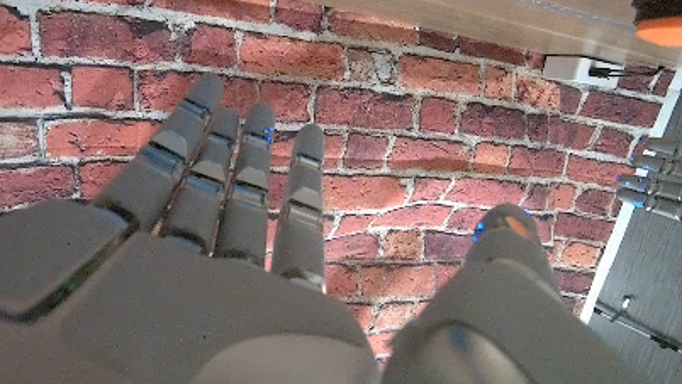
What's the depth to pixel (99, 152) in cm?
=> 53.5 centimetres
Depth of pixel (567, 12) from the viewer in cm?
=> 49.2 centimetres
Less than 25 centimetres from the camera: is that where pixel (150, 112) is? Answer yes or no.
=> no
